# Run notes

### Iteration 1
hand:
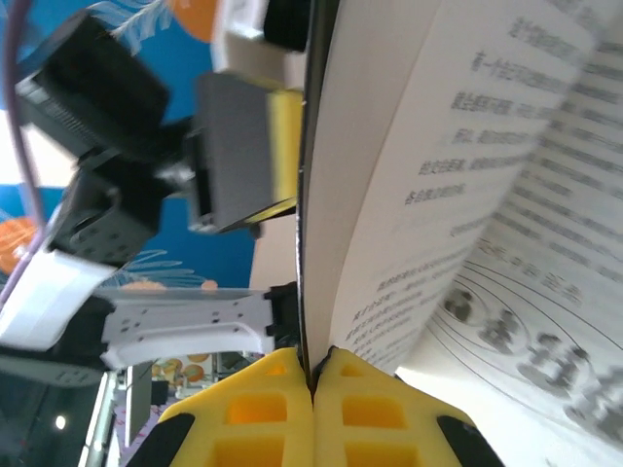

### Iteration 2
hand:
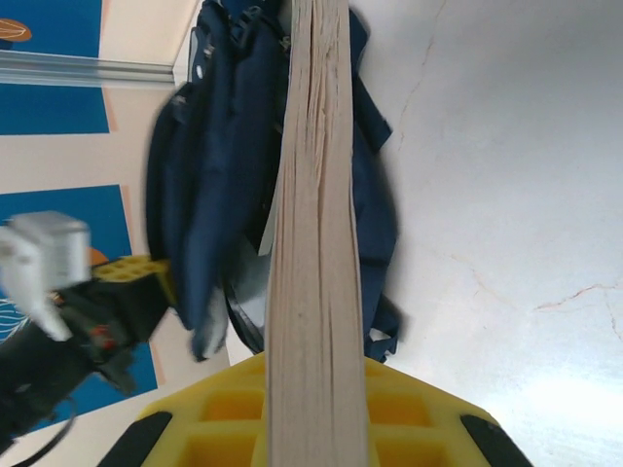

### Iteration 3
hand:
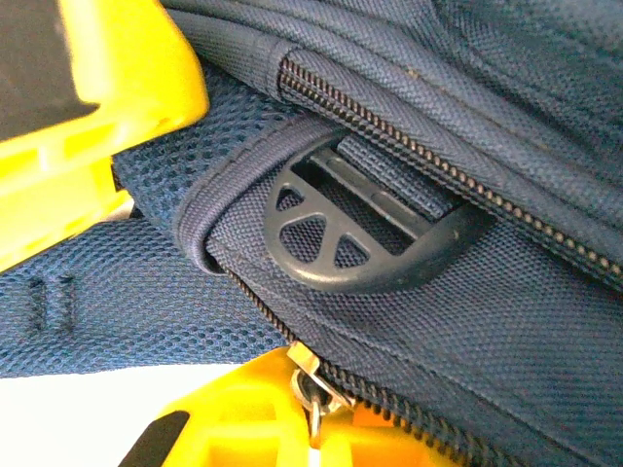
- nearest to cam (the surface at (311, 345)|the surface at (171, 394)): surface at (311, 345)
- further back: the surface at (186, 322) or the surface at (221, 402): surface at (186, 322)
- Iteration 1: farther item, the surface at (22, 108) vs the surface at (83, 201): surface at (83, 201)
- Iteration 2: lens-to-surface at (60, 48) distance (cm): 68.5
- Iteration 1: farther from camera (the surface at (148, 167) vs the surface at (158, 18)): surface at (158, 18)
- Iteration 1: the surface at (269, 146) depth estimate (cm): 12.6
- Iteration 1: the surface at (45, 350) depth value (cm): 39.9
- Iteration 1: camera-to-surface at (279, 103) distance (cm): 12.1
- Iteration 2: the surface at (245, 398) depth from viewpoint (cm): 7.1
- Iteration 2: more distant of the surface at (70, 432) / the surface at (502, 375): surface at (70, 432)
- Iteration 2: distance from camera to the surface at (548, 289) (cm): 21.4
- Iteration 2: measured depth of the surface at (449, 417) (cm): 6.1
